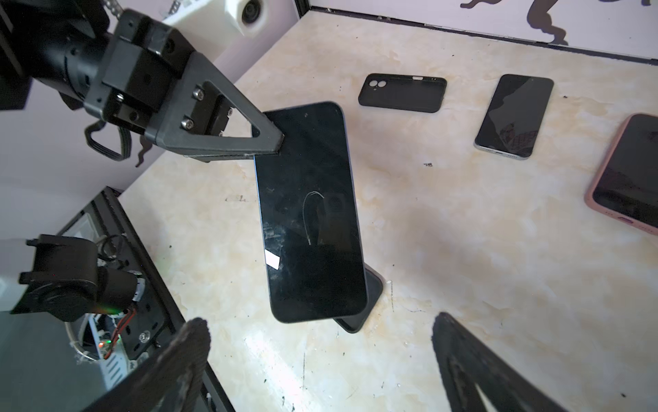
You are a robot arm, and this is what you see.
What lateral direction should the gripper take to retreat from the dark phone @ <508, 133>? Left
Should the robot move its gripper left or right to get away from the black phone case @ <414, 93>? Left
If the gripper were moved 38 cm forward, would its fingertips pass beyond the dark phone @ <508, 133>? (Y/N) Y
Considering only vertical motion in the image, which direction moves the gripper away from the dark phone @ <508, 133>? Down
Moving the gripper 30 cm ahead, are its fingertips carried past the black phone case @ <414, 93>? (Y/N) N
